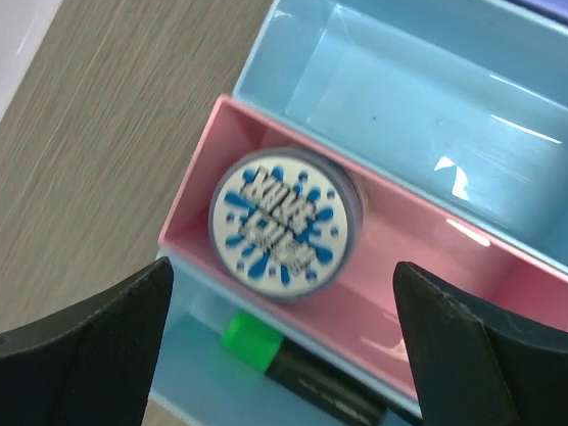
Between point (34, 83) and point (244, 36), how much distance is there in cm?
15.8

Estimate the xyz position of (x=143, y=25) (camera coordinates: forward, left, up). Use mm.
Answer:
(256, 89, 119)

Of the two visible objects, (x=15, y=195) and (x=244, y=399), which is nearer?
(x=244, y=399)

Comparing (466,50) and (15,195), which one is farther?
(15,195)

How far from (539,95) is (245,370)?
0.218 metres

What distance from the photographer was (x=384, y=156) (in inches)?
8.73

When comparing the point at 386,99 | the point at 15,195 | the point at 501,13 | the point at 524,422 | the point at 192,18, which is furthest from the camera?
the point at 15,195

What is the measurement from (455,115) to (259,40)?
111mm

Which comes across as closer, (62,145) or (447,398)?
(447,398)

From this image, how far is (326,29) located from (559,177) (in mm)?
146

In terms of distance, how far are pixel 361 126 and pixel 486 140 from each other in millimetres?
66

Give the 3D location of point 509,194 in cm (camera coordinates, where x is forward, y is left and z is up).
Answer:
(20.5, -11.8, 1.0)

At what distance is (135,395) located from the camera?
0.113 m

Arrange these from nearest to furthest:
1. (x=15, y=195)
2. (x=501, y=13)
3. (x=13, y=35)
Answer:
1. (x=501, y=13)
2. (x=13, y=35)
3. (x=15, y=195)

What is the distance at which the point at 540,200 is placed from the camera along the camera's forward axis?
0.662 ft

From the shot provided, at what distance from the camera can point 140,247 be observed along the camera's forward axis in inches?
10.82

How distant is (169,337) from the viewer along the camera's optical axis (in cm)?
23.0

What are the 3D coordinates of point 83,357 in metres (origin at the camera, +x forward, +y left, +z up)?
(0.084, 0.042, -0.030)

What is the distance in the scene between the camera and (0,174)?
30.1 cm

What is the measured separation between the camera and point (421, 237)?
0.722ft

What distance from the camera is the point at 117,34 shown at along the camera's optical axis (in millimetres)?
261

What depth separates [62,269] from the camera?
29.5 centimetres

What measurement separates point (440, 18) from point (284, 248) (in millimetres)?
123
